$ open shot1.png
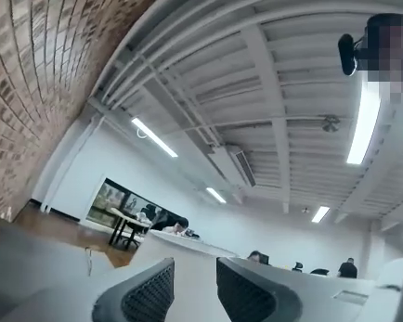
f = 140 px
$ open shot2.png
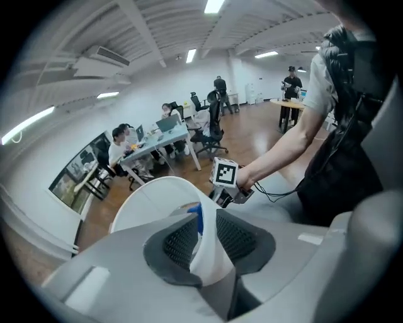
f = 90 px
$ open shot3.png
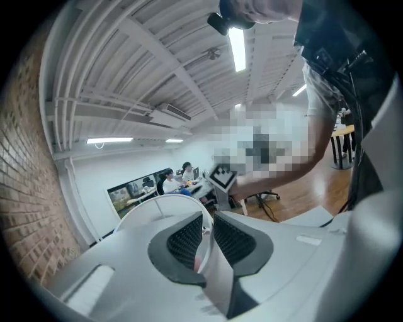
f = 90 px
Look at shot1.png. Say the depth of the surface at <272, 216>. 14.0 feet
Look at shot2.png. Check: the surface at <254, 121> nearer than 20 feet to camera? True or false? true
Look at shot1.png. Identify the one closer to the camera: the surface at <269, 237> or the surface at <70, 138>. the surface at <70, 138>
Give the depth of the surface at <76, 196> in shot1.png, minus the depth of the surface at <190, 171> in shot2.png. 2.4 feet
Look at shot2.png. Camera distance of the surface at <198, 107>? 13.1 feet
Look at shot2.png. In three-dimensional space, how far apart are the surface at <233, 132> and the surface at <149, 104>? 12.6 feet
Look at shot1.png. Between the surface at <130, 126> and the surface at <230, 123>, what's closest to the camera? the surface at <230, 123>
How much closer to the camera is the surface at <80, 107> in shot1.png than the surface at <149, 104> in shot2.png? 4.4 feet
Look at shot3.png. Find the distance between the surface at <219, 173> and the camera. 0.7 feet
